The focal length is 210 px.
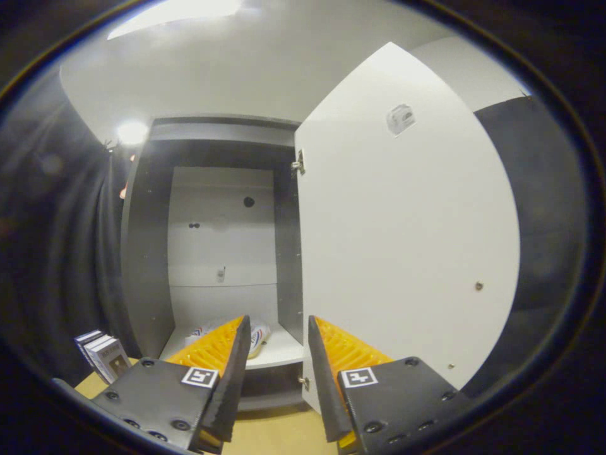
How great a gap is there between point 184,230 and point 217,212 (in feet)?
0.414

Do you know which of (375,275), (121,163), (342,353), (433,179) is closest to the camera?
(342,353)

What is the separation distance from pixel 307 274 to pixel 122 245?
13.99 inches

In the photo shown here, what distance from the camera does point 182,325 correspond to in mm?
500

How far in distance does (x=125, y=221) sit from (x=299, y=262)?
15.04 inches

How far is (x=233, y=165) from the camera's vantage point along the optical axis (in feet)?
2.098

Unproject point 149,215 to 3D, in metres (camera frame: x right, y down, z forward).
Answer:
(-0.352, -0.037, 0.384)

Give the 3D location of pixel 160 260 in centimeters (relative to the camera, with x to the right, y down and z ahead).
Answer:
(-37.5, 9.6, 44.9)

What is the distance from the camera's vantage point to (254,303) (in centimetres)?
61.1

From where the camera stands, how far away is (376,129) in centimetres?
22.2

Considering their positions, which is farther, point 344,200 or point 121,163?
point 121,163

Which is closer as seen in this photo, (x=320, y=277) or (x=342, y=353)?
(x=342, y=353)

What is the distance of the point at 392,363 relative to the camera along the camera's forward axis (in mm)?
66

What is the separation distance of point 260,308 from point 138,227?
0.469 metres

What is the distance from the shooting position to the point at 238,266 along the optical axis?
0.614 metres

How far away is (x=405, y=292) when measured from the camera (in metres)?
0.190

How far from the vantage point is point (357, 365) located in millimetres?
75

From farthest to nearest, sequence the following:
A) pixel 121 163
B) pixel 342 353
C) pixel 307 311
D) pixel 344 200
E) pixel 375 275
1. pixel 121 163
2. pixel 307 311
3. pixel 344 200
4. pixel 375 275
5. pixel 342 353

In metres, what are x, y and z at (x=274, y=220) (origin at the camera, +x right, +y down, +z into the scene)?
(-0.097, -0.026, 0.695)

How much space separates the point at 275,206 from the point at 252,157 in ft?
0.680

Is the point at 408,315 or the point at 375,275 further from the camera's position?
the point at 375,275

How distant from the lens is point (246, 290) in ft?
1.999

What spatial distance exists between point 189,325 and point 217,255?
11.15 inches
